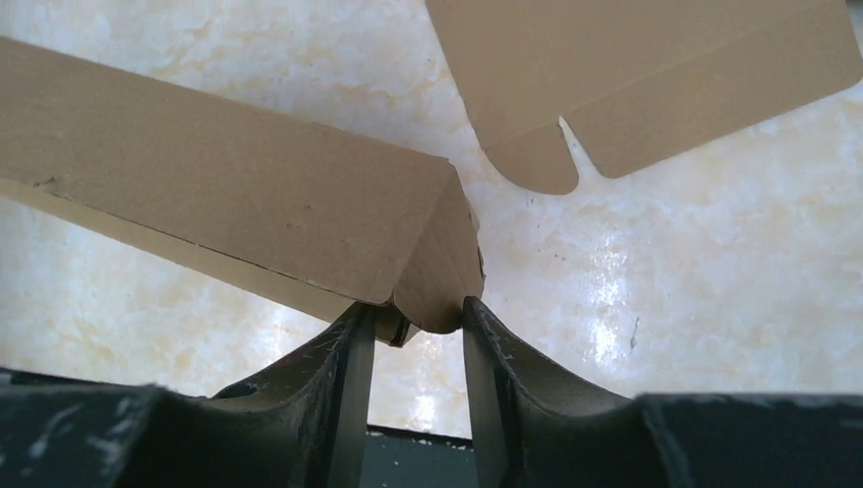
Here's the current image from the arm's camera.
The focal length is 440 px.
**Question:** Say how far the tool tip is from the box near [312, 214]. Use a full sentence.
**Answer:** Right now, the box near [312, 214] is 4.7 cm from the gripper tips.

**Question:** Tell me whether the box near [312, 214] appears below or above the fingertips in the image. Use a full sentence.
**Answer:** The box near [312, 214] appears above the fingertips in the image.

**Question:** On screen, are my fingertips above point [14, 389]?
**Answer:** Yes.

